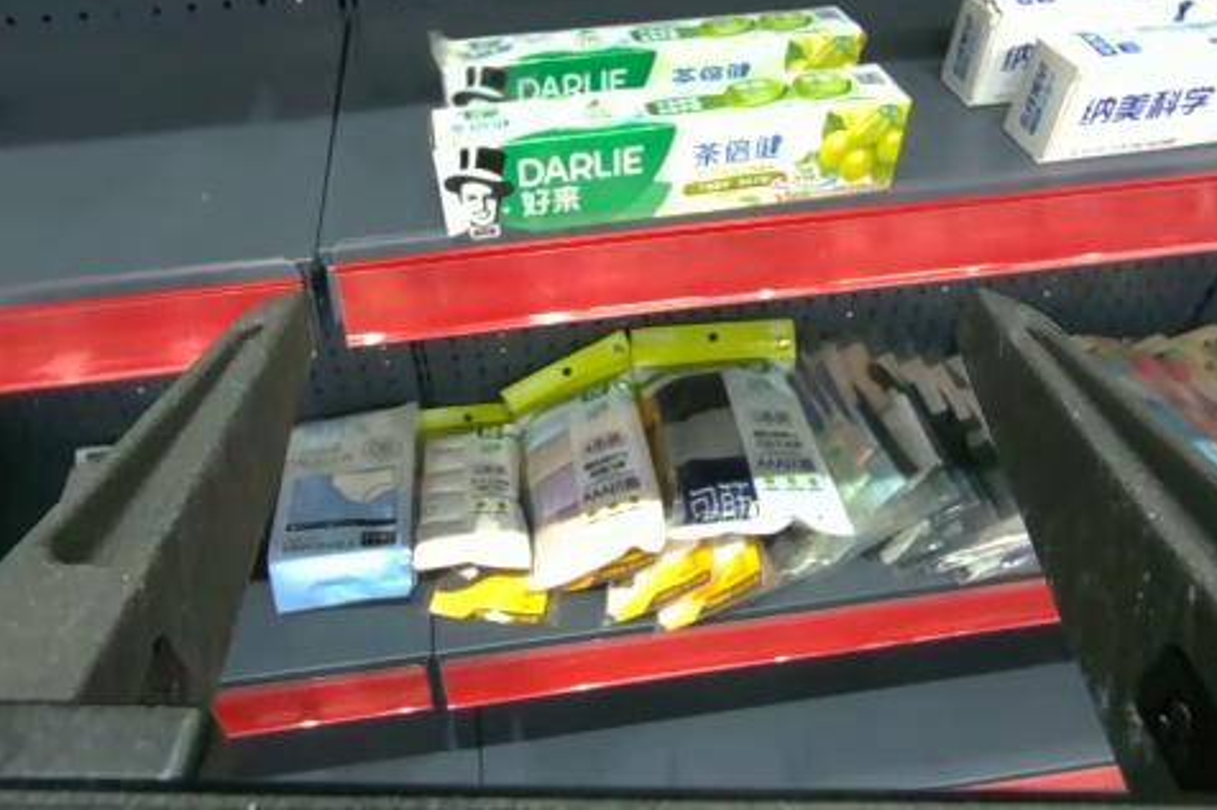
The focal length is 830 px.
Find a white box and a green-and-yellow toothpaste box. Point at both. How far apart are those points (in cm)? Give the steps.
White box: pixel (1141, 90), depth ~ 40.0 cm
Green-and-yellow toothpaste box: pixel (550, 167), depth ~ 38.6 cm
Difference in the image plane ~ 29.0 cm
Depth difference = 40.0 - 38.6 = 1.4 cm
Straight-line distance = sqrt(difference in the image plane**2 + depth difference**2) = sqrt(29.0**2 + 1.4**2) = 29.0 cm
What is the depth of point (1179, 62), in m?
0.39
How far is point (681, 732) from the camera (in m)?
0.98
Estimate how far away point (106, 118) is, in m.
0.50
